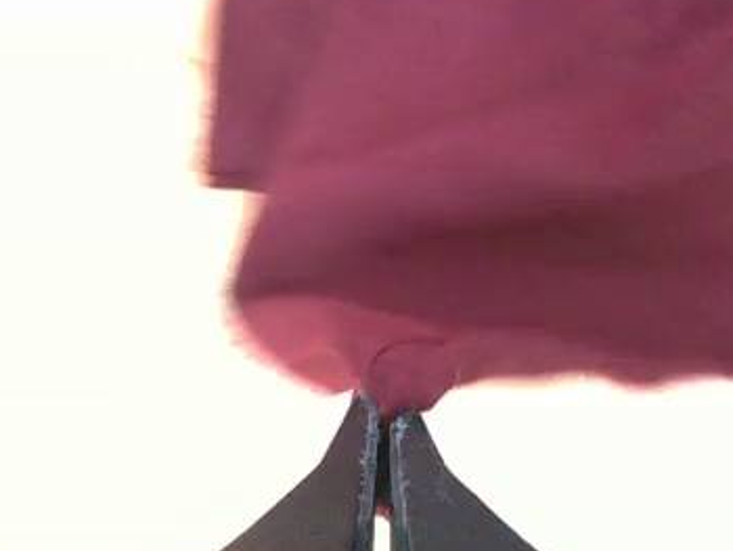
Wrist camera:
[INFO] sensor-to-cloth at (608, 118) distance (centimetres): 28
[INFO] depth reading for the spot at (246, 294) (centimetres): 32
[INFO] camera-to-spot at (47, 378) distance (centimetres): 33
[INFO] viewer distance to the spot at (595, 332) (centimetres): 30
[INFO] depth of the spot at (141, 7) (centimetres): 32
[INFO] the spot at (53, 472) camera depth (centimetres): 33
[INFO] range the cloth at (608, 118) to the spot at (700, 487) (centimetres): 14
